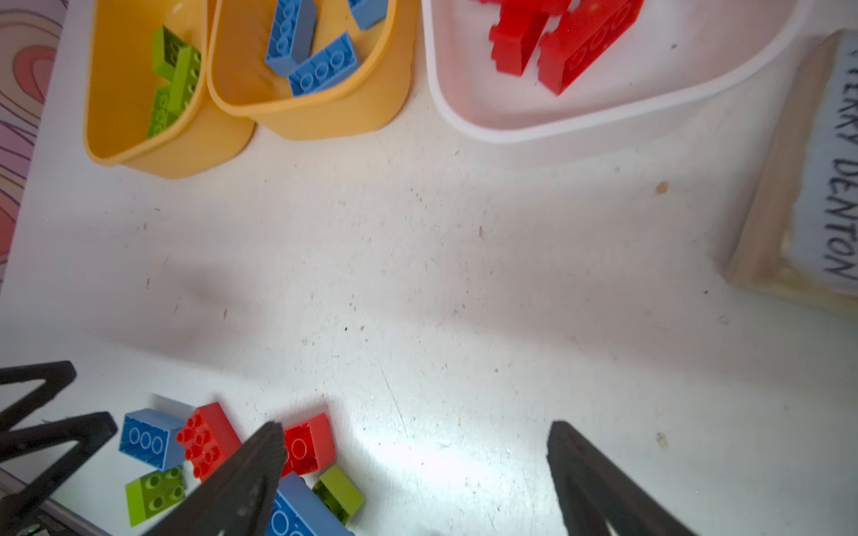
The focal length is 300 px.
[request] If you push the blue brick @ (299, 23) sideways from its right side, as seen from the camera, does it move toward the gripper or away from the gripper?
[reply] away from the gripper
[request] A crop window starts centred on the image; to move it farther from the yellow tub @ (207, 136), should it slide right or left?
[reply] right
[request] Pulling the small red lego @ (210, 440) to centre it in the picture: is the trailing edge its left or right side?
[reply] left
